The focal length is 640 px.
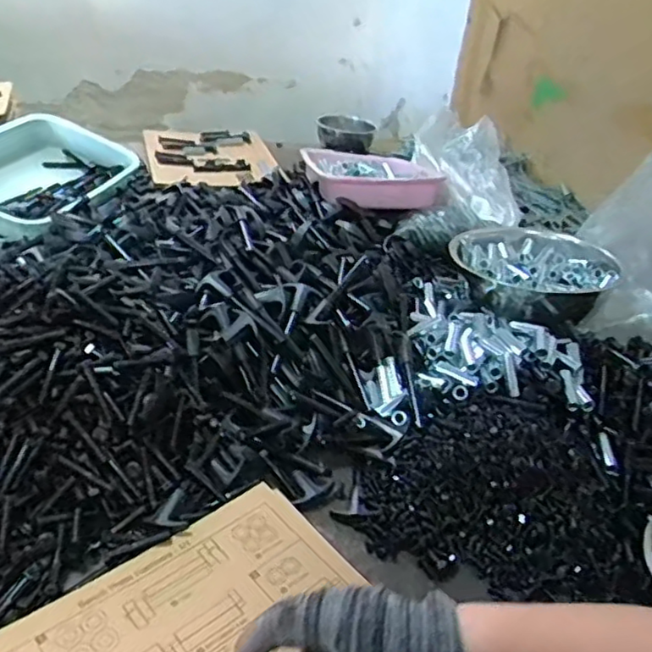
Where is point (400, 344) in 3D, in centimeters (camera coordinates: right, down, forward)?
(9.2, 2.2, 79.0)

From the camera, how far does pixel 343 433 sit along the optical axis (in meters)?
0.73

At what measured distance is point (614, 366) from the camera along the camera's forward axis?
82.3 centimetres

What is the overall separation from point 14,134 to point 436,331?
891 millimetres

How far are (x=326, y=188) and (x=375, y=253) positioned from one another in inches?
8.61

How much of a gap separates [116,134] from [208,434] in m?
2.21

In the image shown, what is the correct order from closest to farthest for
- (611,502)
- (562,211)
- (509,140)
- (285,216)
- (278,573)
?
(278,573), (611,502), (285,216), (562,211), (509,140)

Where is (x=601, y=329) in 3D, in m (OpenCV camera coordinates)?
(0.399, 0.006, 0.928)

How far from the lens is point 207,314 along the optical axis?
2.656ft

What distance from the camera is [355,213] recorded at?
114.5 cm

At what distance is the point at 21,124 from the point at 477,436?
1032 mm

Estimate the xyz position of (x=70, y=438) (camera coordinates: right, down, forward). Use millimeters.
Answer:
(-243, 107, 610)

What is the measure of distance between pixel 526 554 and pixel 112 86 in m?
2.53

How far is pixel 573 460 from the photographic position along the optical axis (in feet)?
2.27

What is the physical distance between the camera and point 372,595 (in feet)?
1.31

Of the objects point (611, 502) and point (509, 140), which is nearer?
point (611, 502)

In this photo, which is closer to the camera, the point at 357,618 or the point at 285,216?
the point at 357,618

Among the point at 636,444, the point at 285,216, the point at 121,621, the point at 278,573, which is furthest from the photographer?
the point at 285,216

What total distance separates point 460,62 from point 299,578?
6.241 ft

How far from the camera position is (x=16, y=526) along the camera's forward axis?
57.7 cm

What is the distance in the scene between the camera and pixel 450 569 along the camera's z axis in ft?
2.04

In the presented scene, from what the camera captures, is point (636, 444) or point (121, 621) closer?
point (121, 621)

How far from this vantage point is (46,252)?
0.94m
